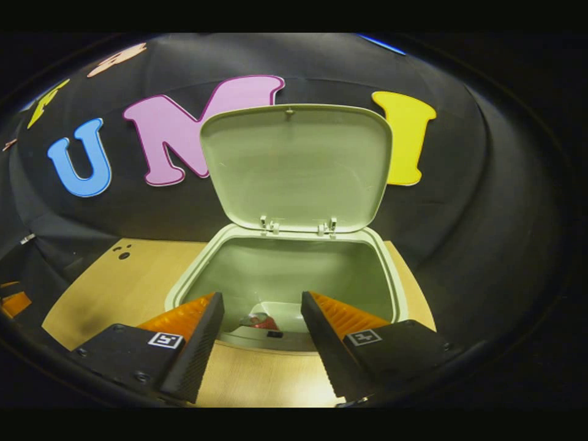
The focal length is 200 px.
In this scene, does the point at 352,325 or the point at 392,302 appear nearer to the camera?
the point at 352,325

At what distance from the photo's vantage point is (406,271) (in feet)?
1.679

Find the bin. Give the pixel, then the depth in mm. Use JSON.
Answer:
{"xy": [289, 270], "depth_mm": 329}

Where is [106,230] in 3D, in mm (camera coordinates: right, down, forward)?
(-823, 45, 554)

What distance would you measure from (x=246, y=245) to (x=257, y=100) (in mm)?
299

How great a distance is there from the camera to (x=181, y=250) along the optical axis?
63.0cm

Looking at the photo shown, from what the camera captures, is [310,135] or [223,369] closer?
[310,135]

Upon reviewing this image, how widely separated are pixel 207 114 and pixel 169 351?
40.7 centimetres

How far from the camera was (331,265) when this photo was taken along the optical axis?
309 millimetres

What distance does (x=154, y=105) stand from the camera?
25.2 cm

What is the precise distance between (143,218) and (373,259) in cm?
66.1

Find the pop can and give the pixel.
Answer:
[259, 321]

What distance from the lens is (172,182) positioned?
0.397 metres

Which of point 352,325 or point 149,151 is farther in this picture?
point 149,151

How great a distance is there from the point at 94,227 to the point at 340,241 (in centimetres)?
98.5

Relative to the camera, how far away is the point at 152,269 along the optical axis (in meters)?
0.517

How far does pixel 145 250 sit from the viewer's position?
2.028 ft

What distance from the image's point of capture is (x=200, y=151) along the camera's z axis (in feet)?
1.156

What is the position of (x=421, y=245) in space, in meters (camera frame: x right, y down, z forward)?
(0.512, 0.103, 0.638)
